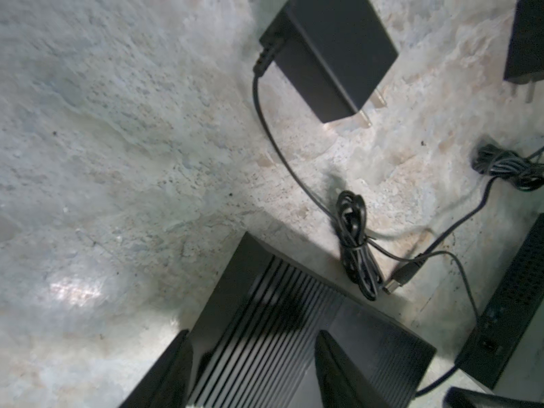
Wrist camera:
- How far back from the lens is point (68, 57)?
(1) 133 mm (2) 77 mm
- 2
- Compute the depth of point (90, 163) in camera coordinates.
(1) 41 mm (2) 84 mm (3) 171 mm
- 2
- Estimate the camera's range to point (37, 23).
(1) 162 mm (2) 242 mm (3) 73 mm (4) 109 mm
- 3
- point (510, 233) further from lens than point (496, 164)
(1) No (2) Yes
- 2
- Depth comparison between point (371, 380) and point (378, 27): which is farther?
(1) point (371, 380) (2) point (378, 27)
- 1
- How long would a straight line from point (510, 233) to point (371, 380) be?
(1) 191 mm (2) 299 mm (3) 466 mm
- 1
